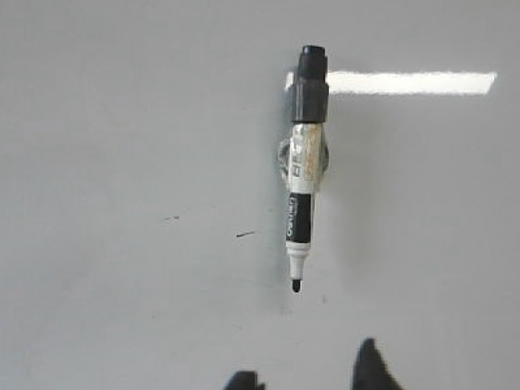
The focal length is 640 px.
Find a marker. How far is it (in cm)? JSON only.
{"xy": [310, 90], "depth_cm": 34.7}
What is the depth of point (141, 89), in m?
0.361
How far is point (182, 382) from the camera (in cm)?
40.0
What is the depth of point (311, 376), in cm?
40.8
